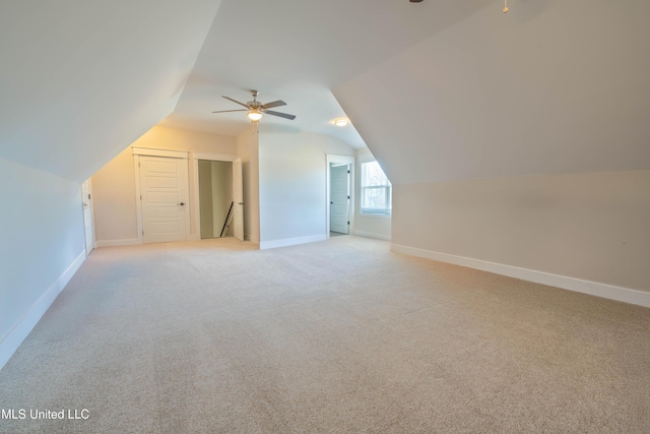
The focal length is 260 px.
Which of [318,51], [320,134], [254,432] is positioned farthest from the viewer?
[320,134]

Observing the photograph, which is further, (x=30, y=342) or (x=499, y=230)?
(x=499, y=230)

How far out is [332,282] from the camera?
3.33 m

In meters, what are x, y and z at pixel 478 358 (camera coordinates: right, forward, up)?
(1.02, 1.75, -0.94)

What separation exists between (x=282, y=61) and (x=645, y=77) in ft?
10.6

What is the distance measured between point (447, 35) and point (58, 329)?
429 centimetres

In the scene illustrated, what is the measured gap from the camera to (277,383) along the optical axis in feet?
4.97

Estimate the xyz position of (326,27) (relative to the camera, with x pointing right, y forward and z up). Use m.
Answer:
(0.01, 2.46, 1.77)

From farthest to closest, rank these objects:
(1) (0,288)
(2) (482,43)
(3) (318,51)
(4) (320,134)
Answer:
(4) (320,134)
(3) (318,51)
(2) (482,43)
(1) (0,288)

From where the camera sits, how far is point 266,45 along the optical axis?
9.00ft

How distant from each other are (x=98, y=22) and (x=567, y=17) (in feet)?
10.5

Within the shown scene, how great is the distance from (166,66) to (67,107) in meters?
0.99

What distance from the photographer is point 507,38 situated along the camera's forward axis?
230cm

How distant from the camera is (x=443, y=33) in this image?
250cm

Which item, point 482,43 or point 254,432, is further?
point 482,43

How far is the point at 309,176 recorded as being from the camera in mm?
6234

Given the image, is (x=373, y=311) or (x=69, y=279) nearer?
(x=373, y=311)

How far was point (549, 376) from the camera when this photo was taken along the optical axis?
1.57m

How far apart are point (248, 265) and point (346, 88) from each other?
303 cm

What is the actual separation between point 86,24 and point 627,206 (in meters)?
4.64

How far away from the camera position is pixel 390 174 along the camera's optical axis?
494 cm

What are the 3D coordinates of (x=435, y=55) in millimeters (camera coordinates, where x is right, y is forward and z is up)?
(1142, 2727, 1674)

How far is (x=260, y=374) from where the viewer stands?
5.23 ft
